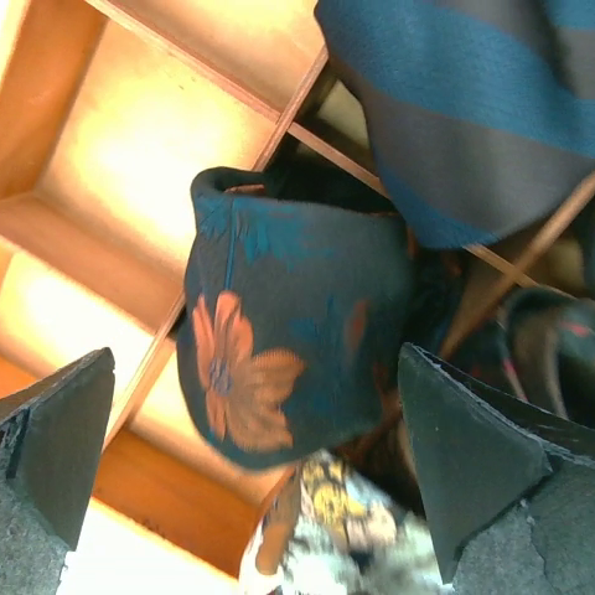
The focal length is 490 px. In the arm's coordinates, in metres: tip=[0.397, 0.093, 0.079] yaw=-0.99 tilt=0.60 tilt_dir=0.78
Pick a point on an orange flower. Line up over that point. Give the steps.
Orange flower: at (247, 387)
Spot straight below the gripper: (255, 359)
Error right in the image ≈ 0.002 m
Error up in the image ≈ 0.007 m (as if seen from straight overhead; perspective puts the point's pixel below the landing spot)
Image right, in the arm's axes = (cos(yaw), sin(yaw)) = (cos(-0.99), sin(-0.99)) = (0.549, -0.836)
Image up, in the arm's axes = (-sin(yaw), cos(yaw)) = (0.836, 0.549)
Move = error right × image right + error up × image up = 0.002 × (0.549, -0.836) + 0.007 × (0.836, 0.549) = (0.007, 0.002) m
Target = tip + move = (0.397, 0.093) + (0.007, 0.002) = (0.404, 0.095) m
Length of the move = √(0.007² + 0.002²) = 0.007 m
Lined up already (within 0.02 m)? 0.007 < 0.02, so yes
